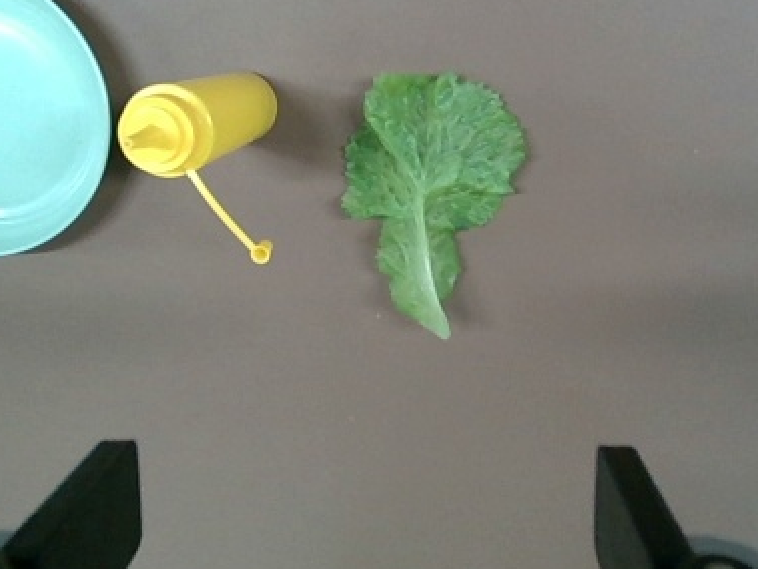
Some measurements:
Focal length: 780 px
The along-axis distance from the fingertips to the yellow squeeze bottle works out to 0.221 m.
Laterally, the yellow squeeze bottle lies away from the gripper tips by 0.107 m left.
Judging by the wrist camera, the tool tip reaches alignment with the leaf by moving up.
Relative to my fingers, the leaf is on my right.
